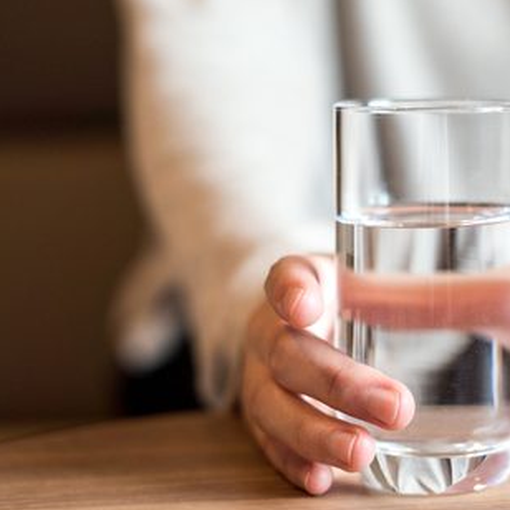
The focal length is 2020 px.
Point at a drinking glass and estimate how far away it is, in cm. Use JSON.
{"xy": [437, 282], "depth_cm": 65.6}
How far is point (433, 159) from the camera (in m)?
0.67
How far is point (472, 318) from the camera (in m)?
0.66
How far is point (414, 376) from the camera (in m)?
0.67
